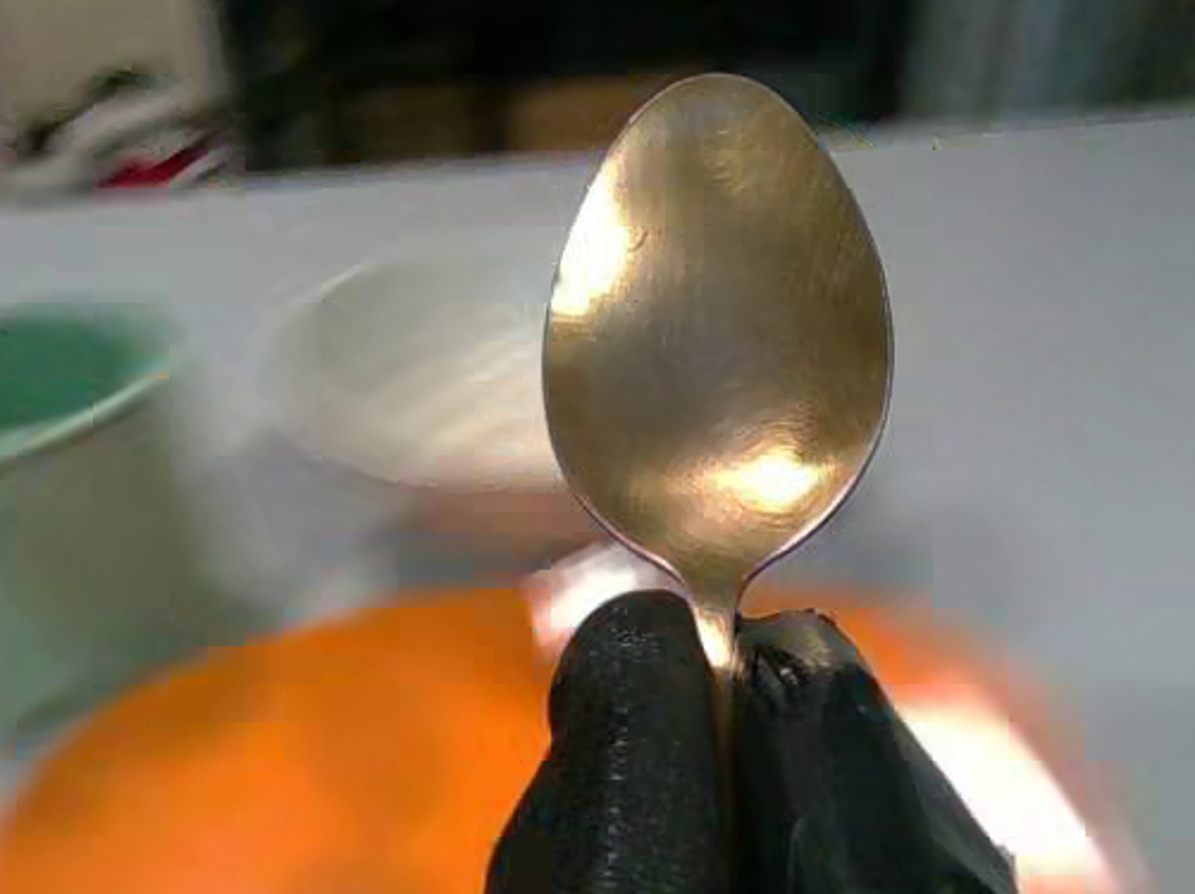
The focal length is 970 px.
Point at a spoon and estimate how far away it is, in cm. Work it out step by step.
Position in the image: (719, 325)
Edge pixels: (549, 307), (859, 471)
Span in pixels = √((859 − 549)² + (471 − 307)²) = 351 px
Actual span ≈ 4.2 cm
Depth = focal length × actual span ÷ span in pixels = 970 × 4.2 ÷ 351 = 11.6 cm
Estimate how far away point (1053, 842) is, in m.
0.208
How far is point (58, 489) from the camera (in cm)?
20.8
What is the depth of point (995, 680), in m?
0.252
